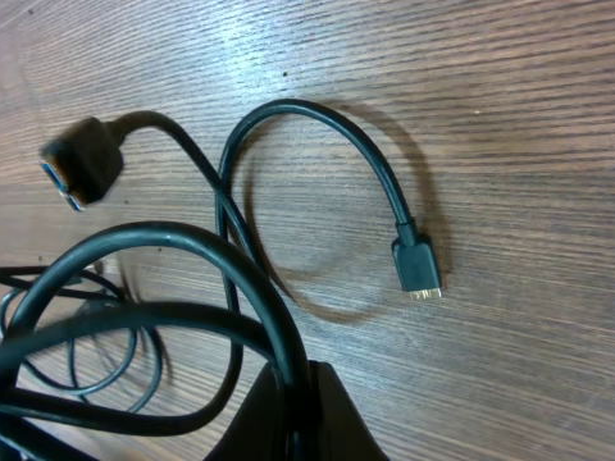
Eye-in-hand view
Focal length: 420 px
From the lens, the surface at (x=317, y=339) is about 20.5 cm away.
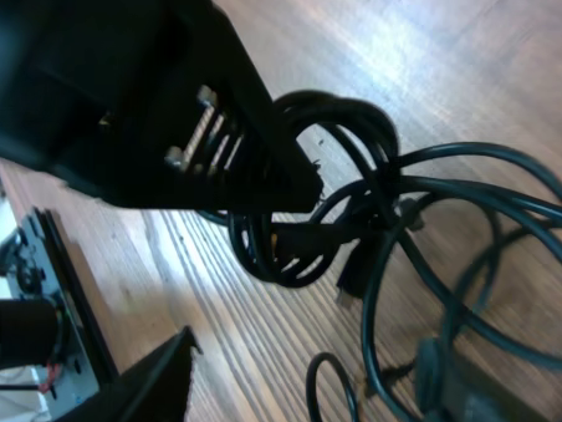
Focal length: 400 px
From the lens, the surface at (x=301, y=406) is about 29.5 cm away.
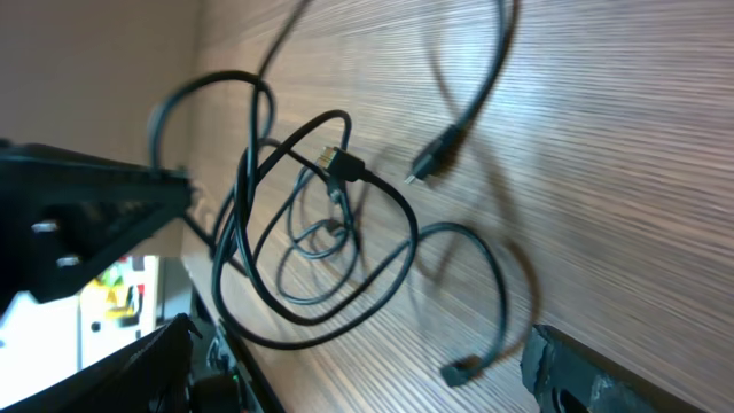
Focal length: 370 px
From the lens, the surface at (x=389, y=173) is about 31.3 cm away.
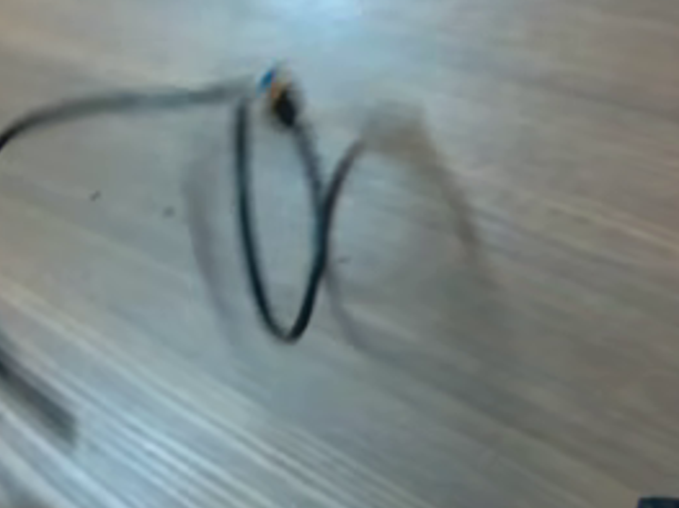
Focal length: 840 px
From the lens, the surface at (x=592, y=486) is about 33.5 cm away.
